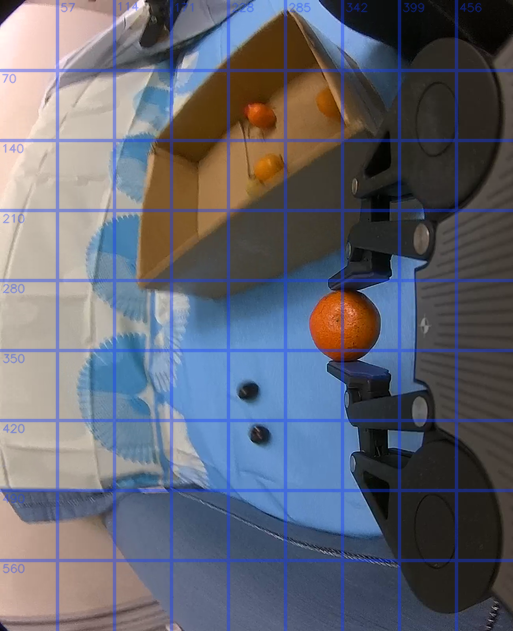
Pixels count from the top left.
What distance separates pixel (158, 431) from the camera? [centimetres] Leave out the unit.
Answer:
55.2
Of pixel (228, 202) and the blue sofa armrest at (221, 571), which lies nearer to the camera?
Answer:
blue sofa armrest at (221, 571)
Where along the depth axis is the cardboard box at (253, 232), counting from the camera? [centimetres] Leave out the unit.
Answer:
26.2
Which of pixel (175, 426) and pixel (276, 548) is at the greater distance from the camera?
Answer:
pixel (175, 426)
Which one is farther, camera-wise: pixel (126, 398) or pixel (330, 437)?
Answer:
pixel (126, 398)
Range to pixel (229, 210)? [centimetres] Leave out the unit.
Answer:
40.9
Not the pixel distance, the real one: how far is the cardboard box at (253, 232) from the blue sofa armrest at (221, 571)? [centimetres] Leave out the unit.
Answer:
34.9
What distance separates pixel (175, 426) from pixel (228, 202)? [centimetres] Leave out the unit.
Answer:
42.7
